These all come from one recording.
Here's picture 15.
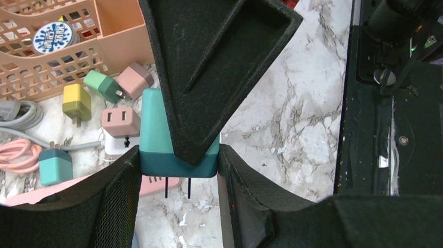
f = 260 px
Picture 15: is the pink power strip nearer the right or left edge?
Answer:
Left
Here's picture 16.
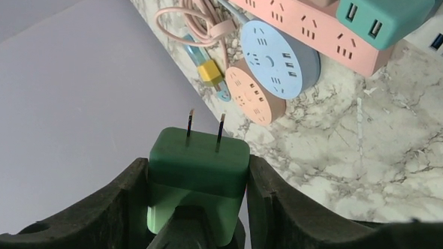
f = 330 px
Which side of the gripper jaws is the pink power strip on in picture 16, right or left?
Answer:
Right
